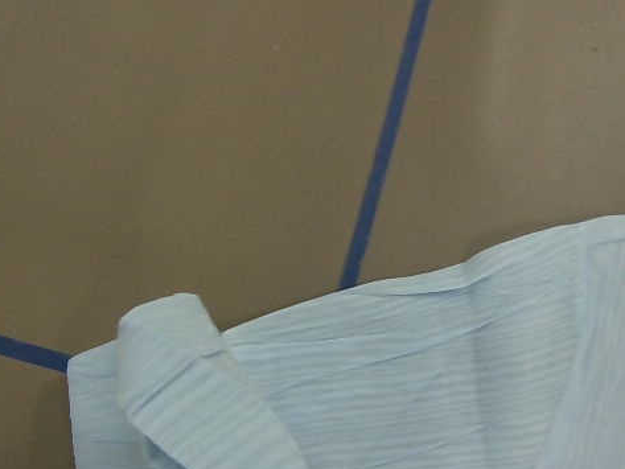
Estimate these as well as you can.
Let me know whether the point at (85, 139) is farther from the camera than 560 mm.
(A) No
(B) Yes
(A)
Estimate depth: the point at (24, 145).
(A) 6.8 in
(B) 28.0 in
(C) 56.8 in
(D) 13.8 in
(D)
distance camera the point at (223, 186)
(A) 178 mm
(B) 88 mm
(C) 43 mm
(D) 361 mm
(D)
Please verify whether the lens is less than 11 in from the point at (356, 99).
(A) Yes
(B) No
(B)
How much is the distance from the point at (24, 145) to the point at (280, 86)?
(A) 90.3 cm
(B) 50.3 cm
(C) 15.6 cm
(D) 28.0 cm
(C)
